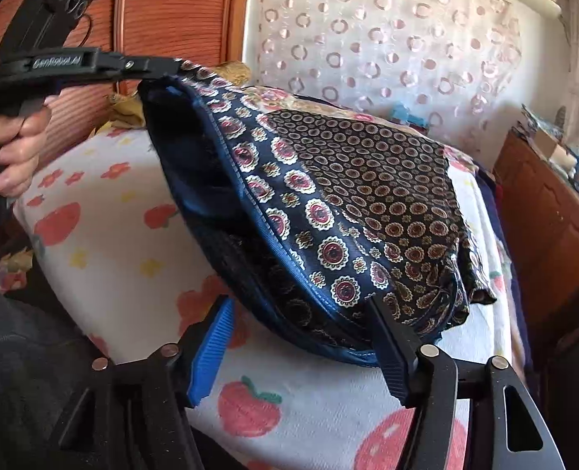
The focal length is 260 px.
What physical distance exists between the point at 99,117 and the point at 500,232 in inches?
60.07

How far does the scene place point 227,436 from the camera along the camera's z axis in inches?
4.30

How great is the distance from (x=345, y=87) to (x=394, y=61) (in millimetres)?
452

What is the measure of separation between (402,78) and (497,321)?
6.318ft

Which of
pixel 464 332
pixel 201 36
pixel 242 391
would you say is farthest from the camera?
pixel 201 36

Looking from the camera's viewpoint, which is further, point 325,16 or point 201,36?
point 325,16

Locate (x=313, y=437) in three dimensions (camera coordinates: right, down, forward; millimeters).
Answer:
(12, 116, 113)

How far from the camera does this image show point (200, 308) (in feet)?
0.55

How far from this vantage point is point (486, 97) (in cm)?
123.5

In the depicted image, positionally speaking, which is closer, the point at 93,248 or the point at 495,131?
the point at 93,248

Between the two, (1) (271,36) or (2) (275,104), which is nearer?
(2) (275,104)

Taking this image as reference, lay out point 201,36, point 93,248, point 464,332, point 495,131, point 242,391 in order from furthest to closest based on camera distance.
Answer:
point 495,131
point 201,36
point 93,248
point 464,332
point 242,391

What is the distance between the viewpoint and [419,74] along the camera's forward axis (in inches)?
56.07

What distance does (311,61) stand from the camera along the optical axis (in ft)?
5.60

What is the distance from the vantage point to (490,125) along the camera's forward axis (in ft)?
4.44

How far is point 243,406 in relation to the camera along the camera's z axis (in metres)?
0.12

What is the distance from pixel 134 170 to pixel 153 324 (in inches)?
8.74

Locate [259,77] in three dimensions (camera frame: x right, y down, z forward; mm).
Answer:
(-280, -1399, 1978)

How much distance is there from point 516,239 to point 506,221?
0.21 metres

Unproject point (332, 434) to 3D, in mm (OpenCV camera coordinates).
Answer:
(23, 116, 114)

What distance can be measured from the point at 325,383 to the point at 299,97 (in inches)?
59.50

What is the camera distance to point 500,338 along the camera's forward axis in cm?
15.3

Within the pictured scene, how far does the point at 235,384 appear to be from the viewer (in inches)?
5.25
